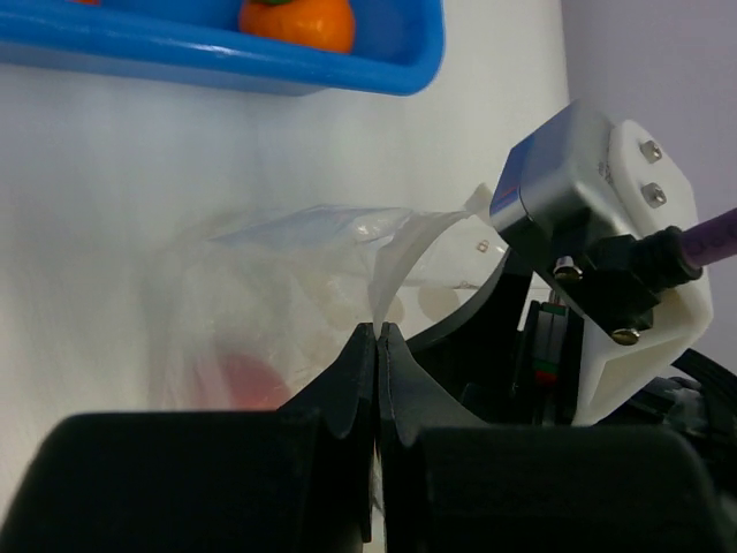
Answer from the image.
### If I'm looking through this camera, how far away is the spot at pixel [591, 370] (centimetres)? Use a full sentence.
The distance from the camera to the spot at pixel [591, 370] is 12.5 cm.

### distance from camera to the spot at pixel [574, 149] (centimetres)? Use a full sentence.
The depth of the spot at pixel [574, 149] is 9.5 cm.

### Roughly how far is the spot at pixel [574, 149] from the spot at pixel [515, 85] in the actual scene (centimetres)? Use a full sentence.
The actual distance between the spot at pixel [574, 149] and the spot at pixel [515, 85] is close to 52.6 cm.

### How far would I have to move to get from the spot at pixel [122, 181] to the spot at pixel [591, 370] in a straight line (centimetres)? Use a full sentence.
distance from the spot at pixel [122, 181] to the spot at pixel [591, 370] is roughly 29.4 cm

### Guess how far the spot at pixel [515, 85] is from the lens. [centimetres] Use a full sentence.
Along the camera's viewing axis, the spot at pixel [515, 85] is 55.7 cm out.

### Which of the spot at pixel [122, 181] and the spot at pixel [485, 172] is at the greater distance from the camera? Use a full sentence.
In terms of distance to the camera, between the spot at pixel [122, 181] and the spot at pixel [485, 172] the larger belongs to the spot at pixel [485, 172].

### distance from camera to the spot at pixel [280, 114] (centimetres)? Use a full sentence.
The range from the camera to the spot at pixel [280, 114] is 36.1 cm.

